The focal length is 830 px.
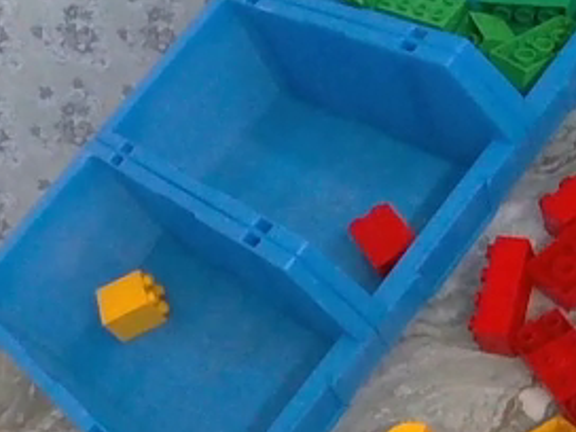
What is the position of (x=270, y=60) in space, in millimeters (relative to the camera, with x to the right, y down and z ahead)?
(-15, -121, 656)

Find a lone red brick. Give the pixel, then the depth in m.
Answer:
(380,234), 0.546 m

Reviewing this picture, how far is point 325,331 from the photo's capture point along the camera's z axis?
0.54 meters

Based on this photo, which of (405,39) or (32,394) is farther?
(32,394)

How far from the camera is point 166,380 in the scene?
23.26 inches

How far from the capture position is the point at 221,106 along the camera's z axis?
2.121ft

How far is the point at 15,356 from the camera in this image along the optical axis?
0.51m

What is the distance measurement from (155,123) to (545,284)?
284mm

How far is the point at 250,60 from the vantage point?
0.65 metres

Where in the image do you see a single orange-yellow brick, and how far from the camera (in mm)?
(132, 306), 593 mm

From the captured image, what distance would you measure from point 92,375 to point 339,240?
210 millimetres

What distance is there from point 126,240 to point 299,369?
0.17 metres

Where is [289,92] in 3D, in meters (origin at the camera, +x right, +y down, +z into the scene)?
(-0.001, -0.099, 0.679)

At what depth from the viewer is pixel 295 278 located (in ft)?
1.54

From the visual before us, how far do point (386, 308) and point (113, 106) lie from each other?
366mm

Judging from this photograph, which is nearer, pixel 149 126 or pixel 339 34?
pixel 339 34

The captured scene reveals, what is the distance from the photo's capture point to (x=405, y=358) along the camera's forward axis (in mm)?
539

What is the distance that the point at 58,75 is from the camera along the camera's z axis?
2.282ft
